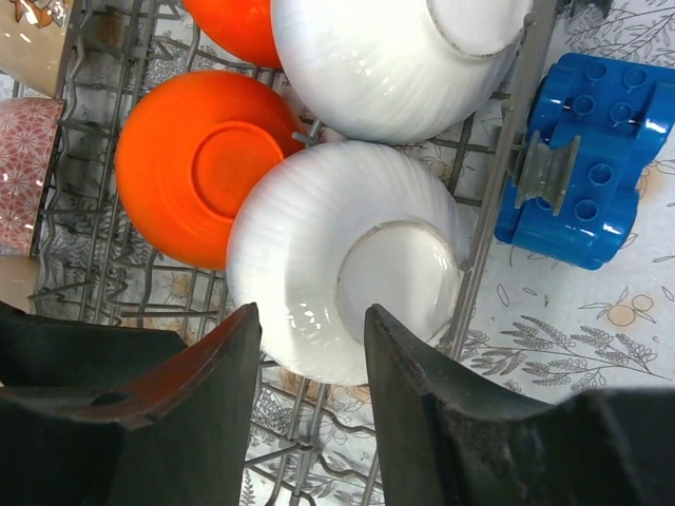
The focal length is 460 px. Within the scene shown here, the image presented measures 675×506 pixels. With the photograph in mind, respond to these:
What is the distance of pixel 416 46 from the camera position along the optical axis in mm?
166

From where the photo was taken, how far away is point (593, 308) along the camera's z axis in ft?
0.777

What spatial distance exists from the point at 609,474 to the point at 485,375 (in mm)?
238

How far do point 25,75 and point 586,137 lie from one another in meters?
0.328

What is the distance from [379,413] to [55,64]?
293 mm

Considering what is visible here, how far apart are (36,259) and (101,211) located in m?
0.059

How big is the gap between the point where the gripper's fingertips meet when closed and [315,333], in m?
0.033

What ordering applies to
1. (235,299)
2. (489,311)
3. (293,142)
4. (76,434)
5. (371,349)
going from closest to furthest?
(76,434) → (371,349) → (235,299) → (293,142) → (489,311)

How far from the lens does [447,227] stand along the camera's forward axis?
0.191m

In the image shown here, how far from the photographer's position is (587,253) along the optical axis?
210 millimetres

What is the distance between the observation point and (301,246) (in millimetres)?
176

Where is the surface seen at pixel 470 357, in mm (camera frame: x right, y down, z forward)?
(74, 59, 258)

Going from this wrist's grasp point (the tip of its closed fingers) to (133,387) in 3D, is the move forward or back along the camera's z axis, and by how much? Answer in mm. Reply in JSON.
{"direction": "back", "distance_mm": 69}

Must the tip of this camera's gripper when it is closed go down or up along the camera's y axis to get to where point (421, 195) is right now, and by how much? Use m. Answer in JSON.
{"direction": "up", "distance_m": 0.043}

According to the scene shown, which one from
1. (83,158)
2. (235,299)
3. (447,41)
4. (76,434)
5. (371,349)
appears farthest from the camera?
(83,158)

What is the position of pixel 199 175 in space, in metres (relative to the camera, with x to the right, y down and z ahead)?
(-0.064, -0.036, 0.207)

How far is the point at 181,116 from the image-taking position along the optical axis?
21.6 cm

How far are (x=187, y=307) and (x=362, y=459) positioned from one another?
0.519 feet

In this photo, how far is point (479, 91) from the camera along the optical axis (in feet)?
0.632

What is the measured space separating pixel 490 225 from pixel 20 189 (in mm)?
271

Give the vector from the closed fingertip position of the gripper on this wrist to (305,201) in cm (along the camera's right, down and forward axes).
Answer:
(-0.4, -4.0, 3.1)

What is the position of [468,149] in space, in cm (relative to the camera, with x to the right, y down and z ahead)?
(7.1, -5.6, 25.3)

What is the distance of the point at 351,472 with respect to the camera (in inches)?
10.88

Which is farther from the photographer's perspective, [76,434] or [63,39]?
[63,39]

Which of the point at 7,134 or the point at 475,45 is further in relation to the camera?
the point at 7,134

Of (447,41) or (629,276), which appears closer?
(447,41)

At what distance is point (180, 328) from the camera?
12.92 inches
